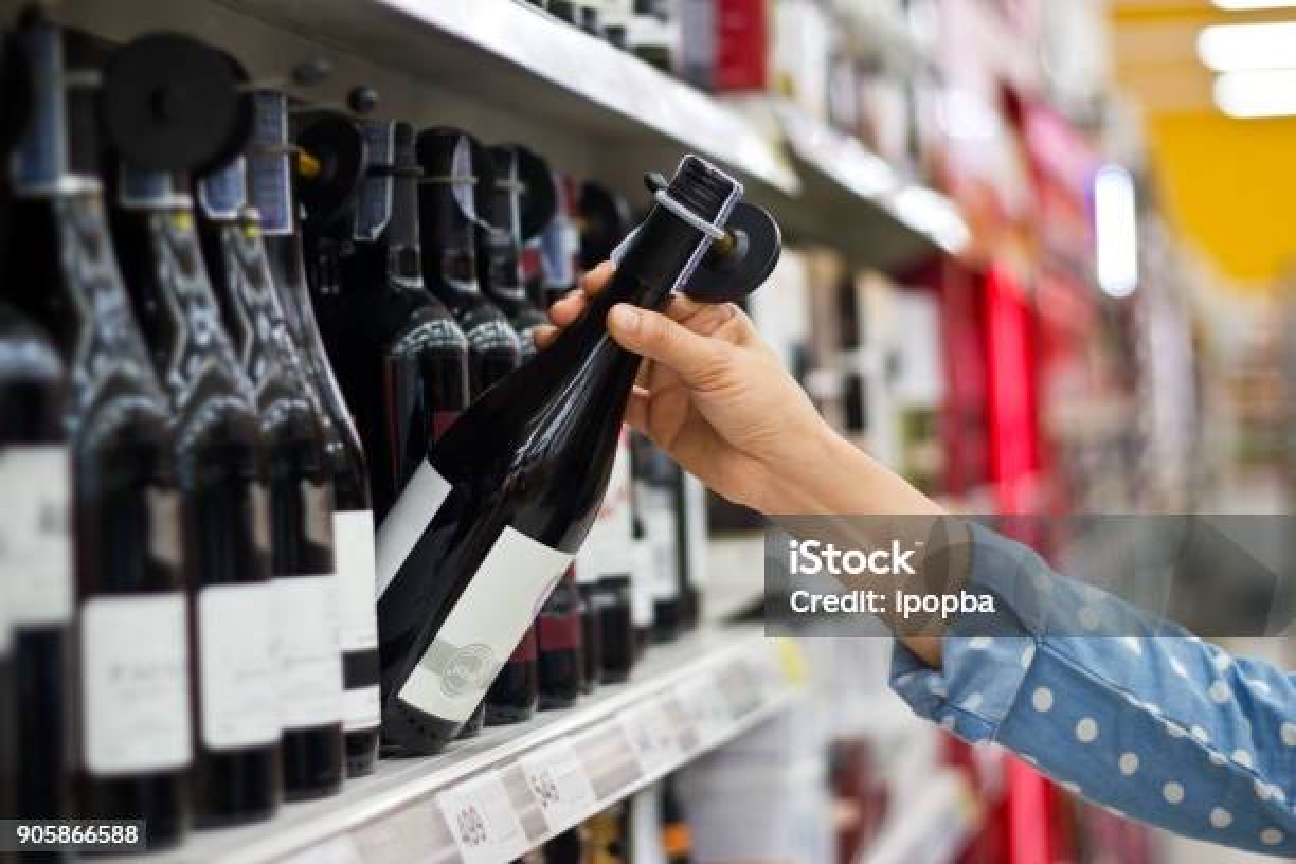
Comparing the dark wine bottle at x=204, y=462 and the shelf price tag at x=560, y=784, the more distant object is the shelf price tag.
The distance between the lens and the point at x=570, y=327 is 1.40 m.
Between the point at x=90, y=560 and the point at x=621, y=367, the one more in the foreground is the point at x=90, y=560.
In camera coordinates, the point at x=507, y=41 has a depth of 1.37 m.
